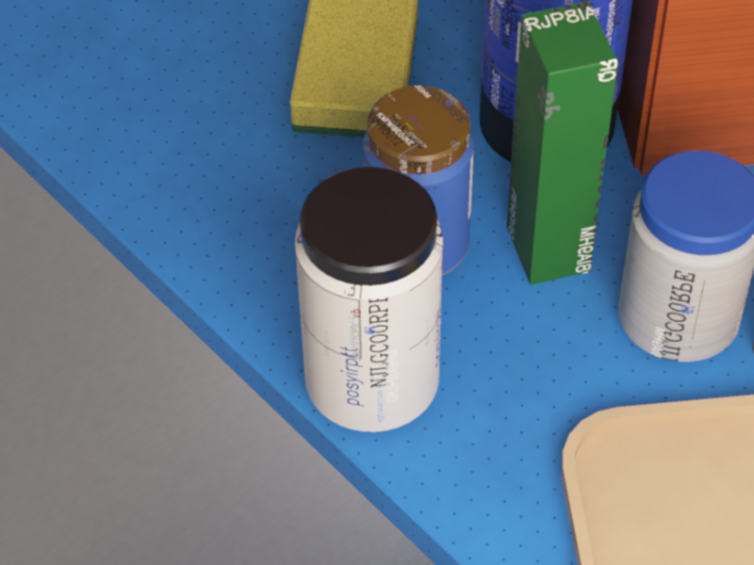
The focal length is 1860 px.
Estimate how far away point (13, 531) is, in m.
2.077
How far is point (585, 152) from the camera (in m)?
1.036
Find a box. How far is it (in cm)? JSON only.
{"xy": [559, 140], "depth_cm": 102.3}
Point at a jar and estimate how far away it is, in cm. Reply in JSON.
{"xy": [689, 256], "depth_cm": 101.0}
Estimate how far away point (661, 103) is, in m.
1.123
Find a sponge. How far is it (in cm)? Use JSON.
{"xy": [351, 62], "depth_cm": 120.0}
